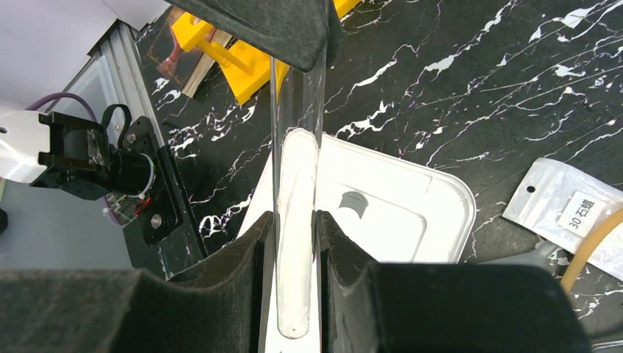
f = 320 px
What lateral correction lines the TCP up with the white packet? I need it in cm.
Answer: right: 20 cm
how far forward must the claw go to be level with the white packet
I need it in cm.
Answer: 6 cm
